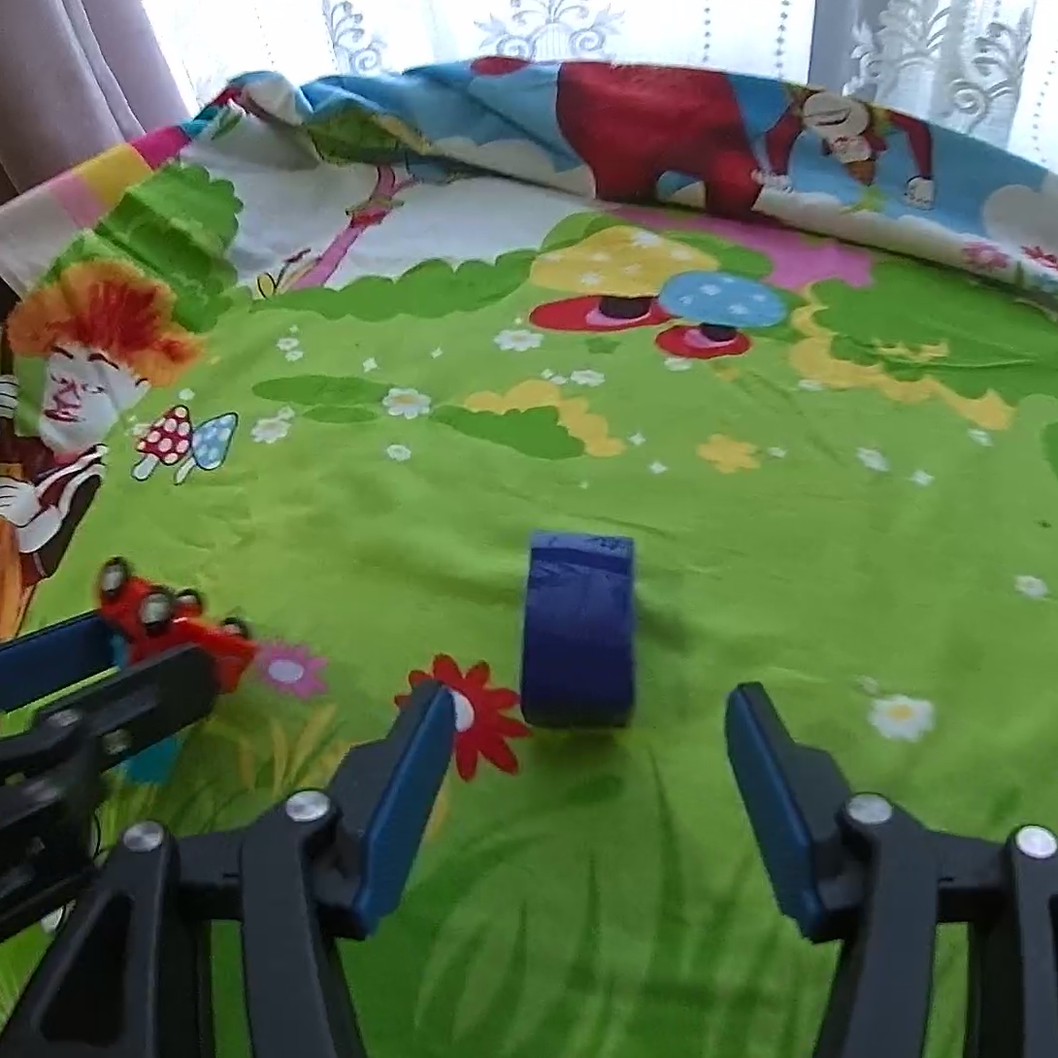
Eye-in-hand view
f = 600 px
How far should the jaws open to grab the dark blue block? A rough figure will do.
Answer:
28 mm.
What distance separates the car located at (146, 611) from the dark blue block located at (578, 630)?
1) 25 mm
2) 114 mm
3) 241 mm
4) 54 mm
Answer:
2) 114 mm
